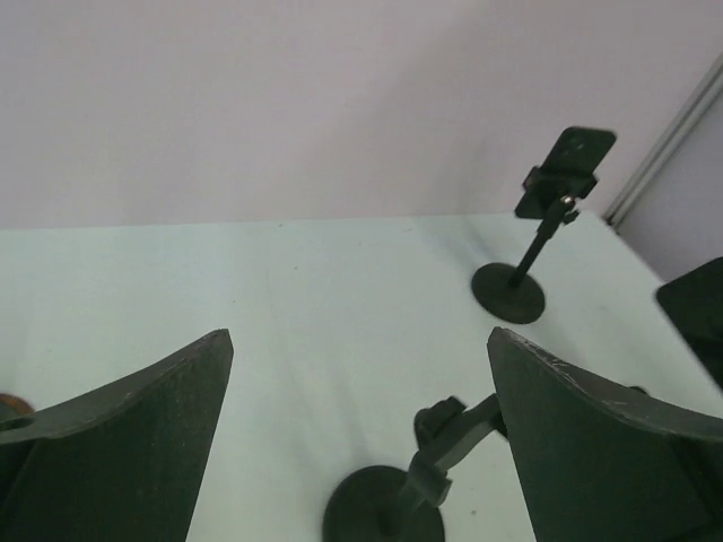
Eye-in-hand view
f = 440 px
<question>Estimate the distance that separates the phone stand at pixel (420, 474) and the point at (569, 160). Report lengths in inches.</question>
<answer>17.4</answer>
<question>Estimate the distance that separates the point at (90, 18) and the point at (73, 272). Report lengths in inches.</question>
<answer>11.2</answer>
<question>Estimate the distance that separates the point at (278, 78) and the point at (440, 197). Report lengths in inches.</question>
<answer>13.2</answer>
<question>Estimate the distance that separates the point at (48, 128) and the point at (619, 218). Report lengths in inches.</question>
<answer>38.4</answer>
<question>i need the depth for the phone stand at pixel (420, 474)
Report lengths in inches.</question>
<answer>9.7</answer>
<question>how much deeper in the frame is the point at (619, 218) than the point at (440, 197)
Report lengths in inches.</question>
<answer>6.3</answer>
